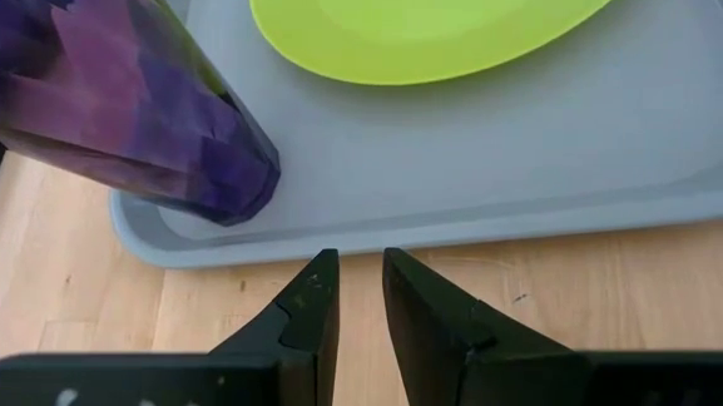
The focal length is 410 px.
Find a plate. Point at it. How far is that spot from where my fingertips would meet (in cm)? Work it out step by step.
Where the fingertips would meet: pixel (362, 268), depth ≈ 11.0 cm
Plate: pixel (370, 25), depth ≈ 24.8 cm
Ahead = object depth − fingertip depth = 24.8 − 11.0 = 13.8 cm
Right of the fingertips ≈ 1.8 cm
Down from the fingertips ≈ -12.4 cm
Distance = √(ahead² + right² + down²) = √(13.8² + 1.8² + (-12.4)²) = 18.6 cm
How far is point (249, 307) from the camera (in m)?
0.219
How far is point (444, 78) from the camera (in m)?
0.208
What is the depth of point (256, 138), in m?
0.216
